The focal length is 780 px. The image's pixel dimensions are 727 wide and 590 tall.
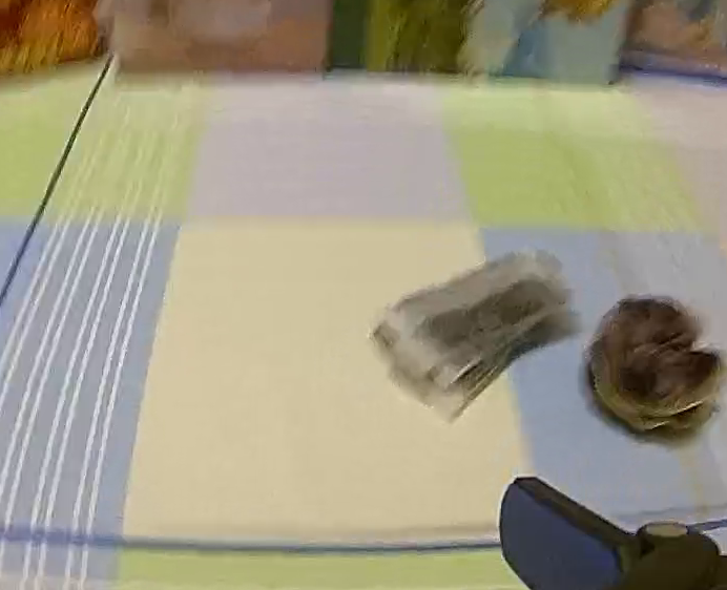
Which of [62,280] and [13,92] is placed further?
[13,92]

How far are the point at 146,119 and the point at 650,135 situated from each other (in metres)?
0.32

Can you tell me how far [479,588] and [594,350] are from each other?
0.368 feet

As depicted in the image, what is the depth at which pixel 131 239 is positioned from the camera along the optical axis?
357 millimetres

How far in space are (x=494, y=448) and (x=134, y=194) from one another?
217mm

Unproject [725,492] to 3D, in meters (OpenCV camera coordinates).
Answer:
(0.149, 0.078, 0.287)

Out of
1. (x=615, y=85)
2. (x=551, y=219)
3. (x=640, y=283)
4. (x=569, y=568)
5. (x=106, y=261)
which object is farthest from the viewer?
(x=615, y=85)

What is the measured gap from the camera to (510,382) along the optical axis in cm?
31.9

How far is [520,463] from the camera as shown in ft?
0.95

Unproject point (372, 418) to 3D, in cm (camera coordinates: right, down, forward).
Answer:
(0.4, 4.7, 29.8)

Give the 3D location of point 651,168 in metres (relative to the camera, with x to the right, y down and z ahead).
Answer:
(0.179, -0.076, 0.457)

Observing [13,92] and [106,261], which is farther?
[13,92]

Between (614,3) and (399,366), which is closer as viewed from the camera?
(399,366)

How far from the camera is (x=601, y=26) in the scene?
492mm

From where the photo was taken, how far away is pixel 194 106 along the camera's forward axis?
0.45 m

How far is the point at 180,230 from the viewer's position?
1.202 ft

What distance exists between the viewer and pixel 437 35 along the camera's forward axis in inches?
18.90

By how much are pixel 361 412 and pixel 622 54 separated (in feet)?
1.27

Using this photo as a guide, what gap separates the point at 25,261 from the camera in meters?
0.34

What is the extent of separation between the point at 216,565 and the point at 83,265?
0.534 ft

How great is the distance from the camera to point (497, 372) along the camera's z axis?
1.059ft

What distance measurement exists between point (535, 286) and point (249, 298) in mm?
123

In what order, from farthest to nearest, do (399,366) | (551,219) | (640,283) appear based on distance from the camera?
(551,219)
(640,283)
(399,366)
